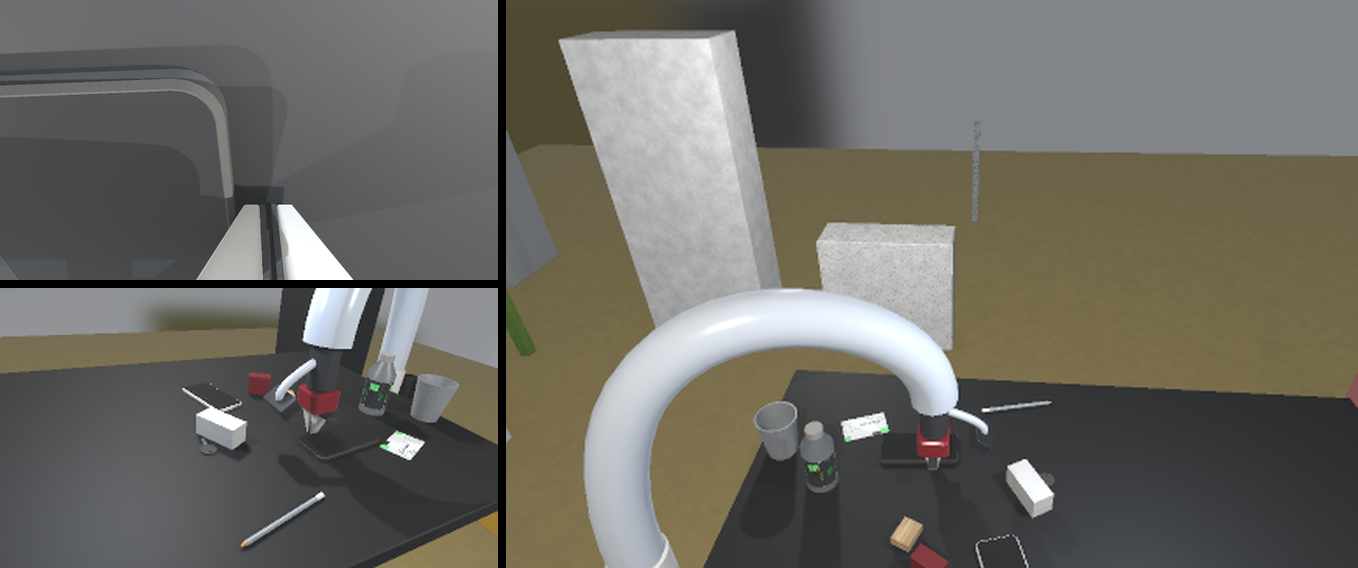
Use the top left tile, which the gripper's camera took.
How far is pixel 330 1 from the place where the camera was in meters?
0.066

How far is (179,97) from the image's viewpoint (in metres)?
0.068

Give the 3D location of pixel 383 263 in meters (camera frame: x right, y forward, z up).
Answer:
(0.045, 0.114, -0.042)

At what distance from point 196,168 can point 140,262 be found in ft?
0.134

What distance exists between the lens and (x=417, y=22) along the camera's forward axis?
0.068 meters

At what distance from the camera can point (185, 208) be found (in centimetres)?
8.7

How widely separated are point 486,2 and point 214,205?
2.88 inches

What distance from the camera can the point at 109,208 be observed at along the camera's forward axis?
8.7 cm

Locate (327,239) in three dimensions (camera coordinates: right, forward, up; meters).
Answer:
(0.025, 0.107, -0.031)

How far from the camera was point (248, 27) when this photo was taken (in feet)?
0.225

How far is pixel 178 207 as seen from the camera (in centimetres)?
8.7

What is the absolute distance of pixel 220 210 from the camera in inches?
3.44

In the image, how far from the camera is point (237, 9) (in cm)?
6.7

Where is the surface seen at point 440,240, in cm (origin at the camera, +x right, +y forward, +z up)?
(6.1, 10.7, -3.2)
